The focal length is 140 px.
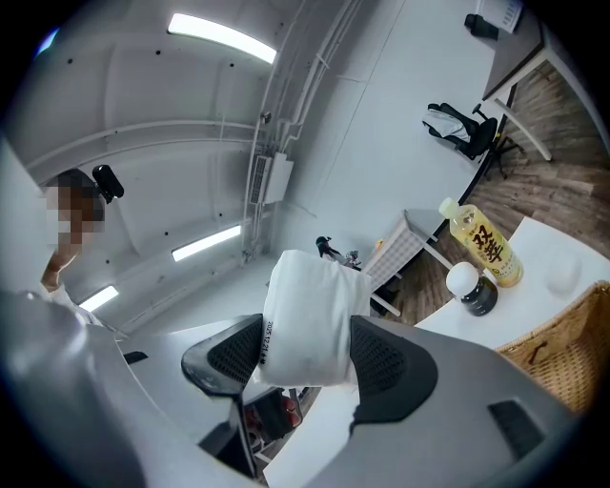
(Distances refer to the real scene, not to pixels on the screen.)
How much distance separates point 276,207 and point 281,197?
1.449 feet

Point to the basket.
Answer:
(563, 354)

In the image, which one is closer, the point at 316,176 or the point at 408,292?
the point at 408,292

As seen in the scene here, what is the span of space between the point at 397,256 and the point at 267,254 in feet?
10.932

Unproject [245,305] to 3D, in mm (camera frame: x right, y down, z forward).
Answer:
(-1280, 1266, 2743)

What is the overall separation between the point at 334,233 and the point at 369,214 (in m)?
0.763

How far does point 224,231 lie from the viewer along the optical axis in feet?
6.974

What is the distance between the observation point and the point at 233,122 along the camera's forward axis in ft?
5.248

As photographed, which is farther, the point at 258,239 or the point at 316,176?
the point at 258,239

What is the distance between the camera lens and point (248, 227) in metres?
3.022

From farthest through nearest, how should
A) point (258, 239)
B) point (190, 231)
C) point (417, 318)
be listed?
point (258, 239), point (190, 231), point (417, 318)

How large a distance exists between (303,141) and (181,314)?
3.995m

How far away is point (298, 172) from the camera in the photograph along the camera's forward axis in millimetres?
2607

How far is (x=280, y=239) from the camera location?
11.860 ft

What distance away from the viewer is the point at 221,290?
109.15 inches

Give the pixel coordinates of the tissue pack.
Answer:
(305, 319)

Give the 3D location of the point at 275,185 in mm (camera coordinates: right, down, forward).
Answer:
(-554, -1078, 2451)

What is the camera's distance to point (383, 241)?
1.763 m

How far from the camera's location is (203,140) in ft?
4.732
